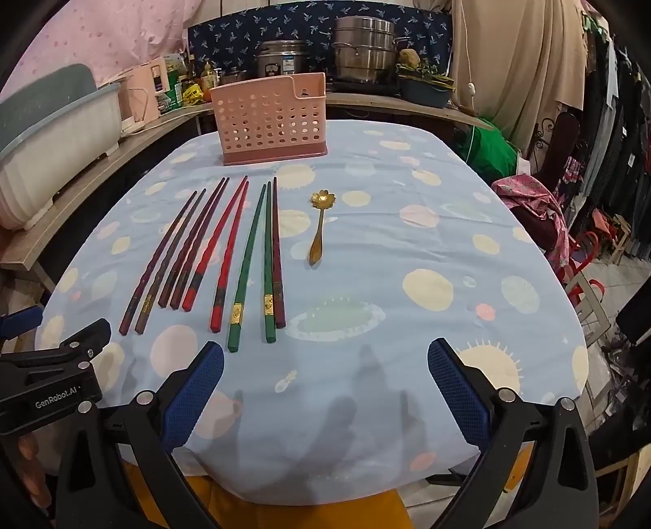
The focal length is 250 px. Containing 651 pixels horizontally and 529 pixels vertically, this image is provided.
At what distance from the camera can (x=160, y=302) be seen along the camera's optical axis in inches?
7.55

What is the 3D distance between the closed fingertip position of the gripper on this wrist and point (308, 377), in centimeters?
4.5

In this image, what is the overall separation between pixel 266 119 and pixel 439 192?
285 millimetres

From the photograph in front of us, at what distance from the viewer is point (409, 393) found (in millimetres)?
147

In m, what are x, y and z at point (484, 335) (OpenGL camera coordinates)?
(0.127, -0.050, -0.172)

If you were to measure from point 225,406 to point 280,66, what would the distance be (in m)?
1.176

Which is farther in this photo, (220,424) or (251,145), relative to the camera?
(251,145)

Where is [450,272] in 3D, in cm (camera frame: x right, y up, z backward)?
(11.6, 0.1, -21.8)

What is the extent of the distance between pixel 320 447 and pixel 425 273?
0.168 m

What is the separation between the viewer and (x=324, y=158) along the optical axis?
0.379 m

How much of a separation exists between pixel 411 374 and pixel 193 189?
1.232 feet

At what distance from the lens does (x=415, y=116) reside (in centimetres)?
79.3

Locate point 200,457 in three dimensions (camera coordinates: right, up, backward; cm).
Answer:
(-8.1, -11.7, -11.3)

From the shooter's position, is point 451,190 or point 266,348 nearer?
point 266,348

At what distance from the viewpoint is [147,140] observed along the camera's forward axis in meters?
0.418

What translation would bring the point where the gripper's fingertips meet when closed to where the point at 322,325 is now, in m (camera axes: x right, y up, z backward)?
(-0.004, -0.002, -0.055)

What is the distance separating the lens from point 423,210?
0.282 meters

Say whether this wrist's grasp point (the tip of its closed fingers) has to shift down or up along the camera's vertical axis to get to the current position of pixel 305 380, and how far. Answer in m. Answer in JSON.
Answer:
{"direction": "down", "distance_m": 0.034}

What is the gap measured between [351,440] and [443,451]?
61 millimetres

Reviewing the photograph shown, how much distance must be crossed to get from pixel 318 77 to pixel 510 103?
1.303 m

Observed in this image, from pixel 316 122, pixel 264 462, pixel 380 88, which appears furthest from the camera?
pixel 380 88

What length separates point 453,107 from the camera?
33.93 inches

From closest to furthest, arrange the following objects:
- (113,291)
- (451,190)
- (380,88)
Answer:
(113,291)
(451,190)
(380,88)

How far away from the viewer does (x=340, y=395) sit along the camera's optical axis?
0.149m

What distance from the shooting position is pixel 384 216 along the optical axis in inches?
10.77

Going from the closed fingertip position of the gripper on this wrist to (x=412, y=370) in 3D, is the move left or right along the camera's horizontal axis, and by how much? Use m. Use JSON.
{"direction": "right", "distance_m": 0.057}

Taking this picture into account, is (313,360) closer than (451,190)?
Yes
